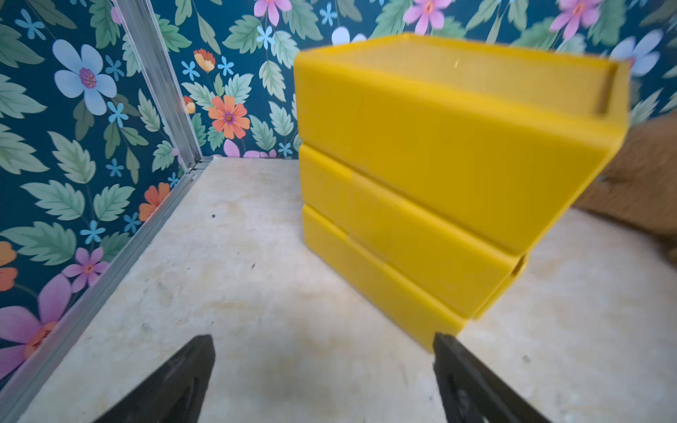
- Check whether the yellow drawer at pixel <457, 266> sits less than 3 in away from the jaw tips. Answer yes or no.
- No
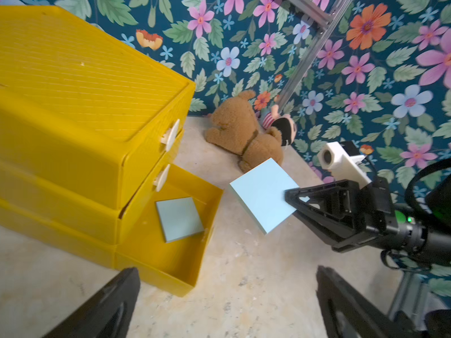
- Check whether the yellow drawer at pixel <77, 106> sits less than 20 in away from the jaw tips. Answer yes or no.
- Yes
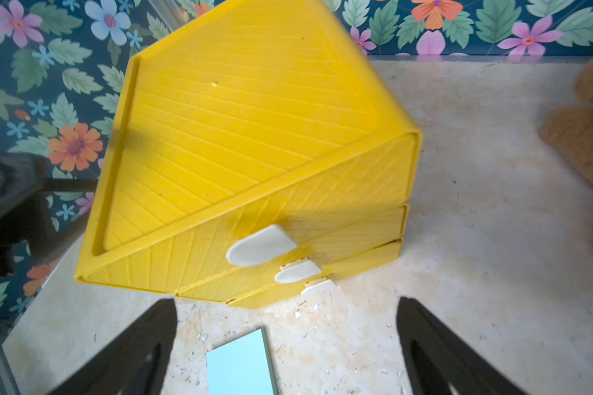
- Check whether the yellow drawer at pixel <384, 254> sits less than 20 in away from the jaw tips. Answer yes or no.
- Yes
